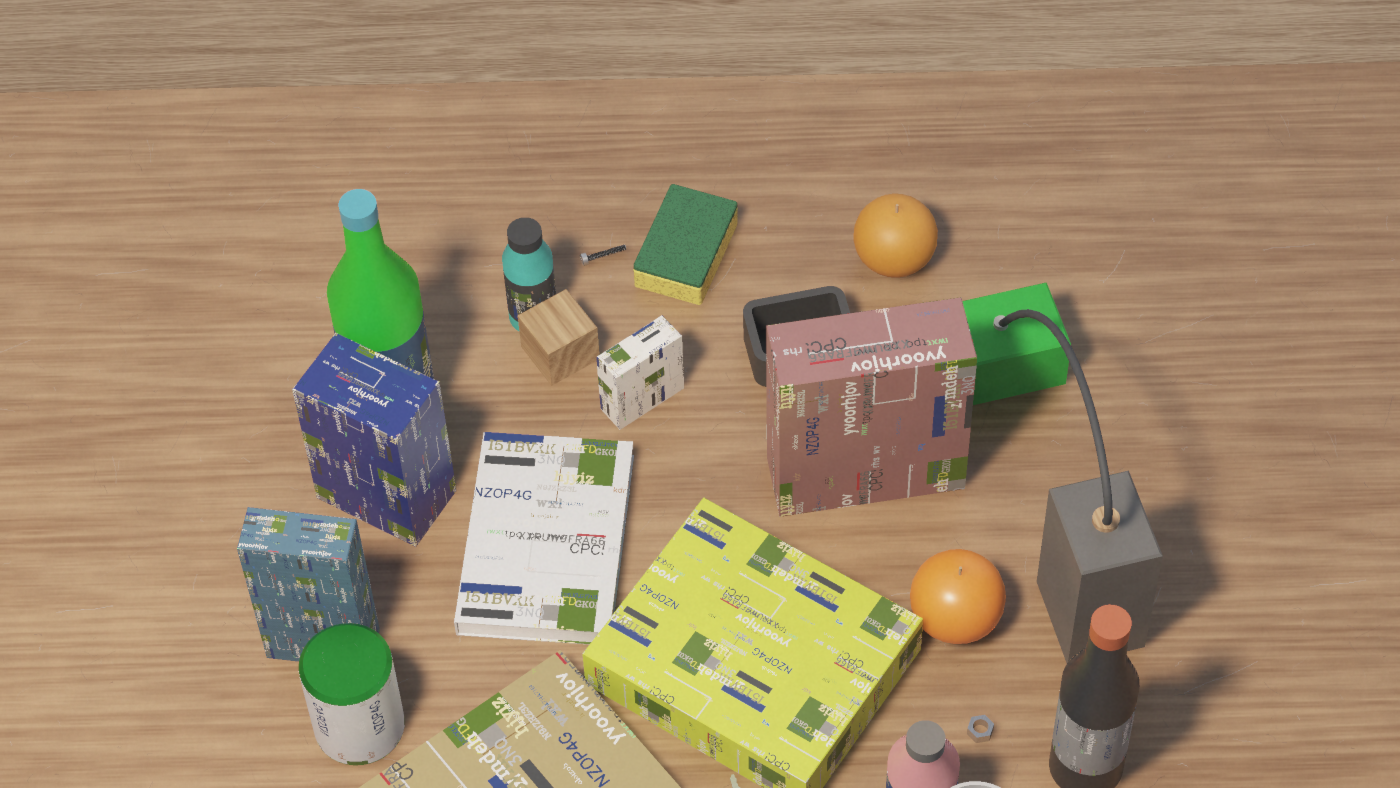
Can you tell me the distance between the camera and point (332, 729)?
98.82 inches

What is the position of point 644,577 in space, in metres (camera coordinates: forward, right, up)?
(2.593, -0.046, -0.151)

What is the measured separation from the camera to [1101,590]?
250.5 centimetres

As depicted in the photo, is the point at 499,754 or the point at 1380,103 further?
the point at 1380,103

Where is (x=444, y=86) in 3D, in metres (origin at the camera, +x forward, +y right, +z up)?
(2.956, -0.239, 0.288)

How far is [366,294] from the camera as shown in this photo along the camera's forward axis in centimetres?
255.9

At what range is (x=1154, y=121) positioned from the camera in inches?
114.79

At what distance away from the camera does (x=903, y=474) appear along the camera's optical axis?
266.0 cm

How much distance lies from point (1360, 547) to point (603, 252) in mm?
714

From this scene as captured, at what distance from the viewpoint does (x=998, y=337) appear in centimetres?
270.5

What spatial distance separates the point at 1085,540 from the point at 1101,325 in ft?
1.146

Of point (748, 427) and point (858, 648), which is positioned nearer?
point (858, 648)

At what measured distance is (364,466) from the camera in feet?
8.548

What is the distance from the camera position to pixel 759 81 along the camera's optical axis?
295.2cm

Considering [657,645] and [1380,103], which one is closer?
[657,645]

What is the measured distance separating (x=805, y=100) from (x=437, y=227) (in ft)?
1.198

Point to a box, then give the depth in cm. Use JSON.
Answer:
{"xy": [869, 405], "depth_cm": 256.4}

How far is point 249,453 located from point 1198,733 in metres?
0.842

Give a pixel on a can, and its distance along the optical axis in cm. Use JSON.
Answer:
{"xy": [352, 693], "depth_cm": 247.3}
